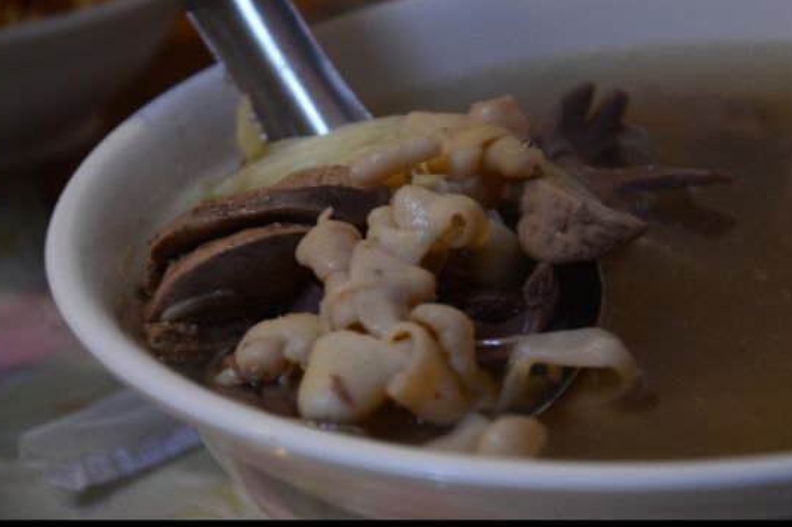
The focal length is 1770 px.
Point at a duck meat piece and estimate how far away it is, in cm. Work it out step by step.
Pixel: (262, 212)
Opposite edges: (150, 247), (384, 188)
Apparent size = sqrt((384 - 150)^2 + (247 - 188)^2) = 241 px
True size: about 4.1 cm
Distance = focal length * true size / apparent size = 1770 * 4.1 / 241 = 30.1 cm
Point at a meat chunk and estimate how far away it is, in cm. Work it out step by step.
Pixel: (231, 279)
Opposite edges: (145, 313), (308, 228)
Apparent size = sqrt((308 - 145)^2 + (313 - 228)^2) = 184 px
True size: about 3.1 cm
Distance = focal length * true size / apparent size = 1770 * 3.1 / 184 = 29.8 cm
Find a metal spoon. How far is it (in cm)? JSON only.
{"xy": [271, 43], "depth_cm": 36.7}
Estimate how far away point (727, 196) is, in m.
0.343
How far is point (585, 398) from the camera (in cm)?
28.0
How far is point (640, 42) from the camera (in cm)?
41.3
